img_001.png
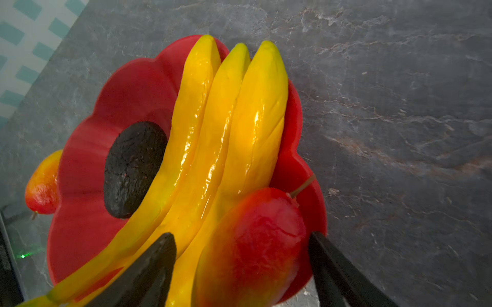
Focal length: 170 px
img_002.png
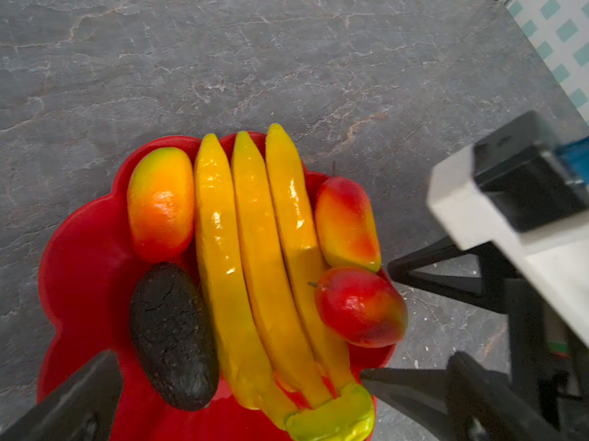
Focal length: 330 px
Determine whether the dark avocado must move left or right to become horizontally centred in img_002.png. right
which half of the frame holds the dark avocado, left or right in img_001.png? left
